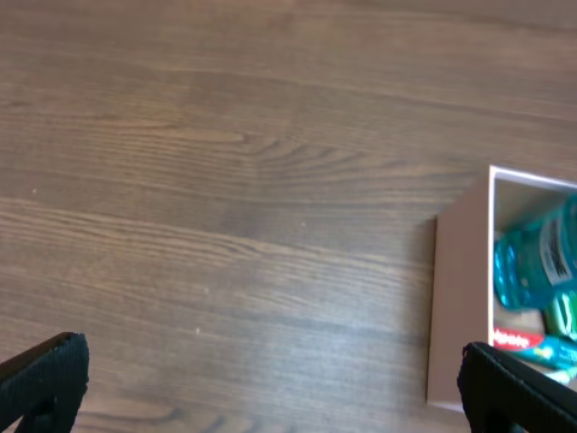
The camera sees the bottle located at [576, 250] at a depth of 28cm.
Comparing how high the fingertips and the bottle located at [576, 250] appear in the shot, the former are lower.
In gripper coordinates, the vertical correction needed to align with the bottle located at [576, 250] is 7cm down.
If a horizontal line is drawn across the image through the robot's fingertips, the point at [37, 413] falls below it.
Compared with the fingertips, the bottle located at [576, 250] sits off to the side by 22cm right.
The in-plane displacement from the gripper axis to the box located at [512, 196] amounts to 21cm right and 6cm down.
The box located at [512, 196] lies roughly 33cm from the fingertips.
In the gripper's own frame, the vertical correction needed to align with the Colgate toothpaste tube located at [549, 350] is 19cm down.
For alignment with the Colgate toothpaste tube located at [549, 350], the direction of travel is right.
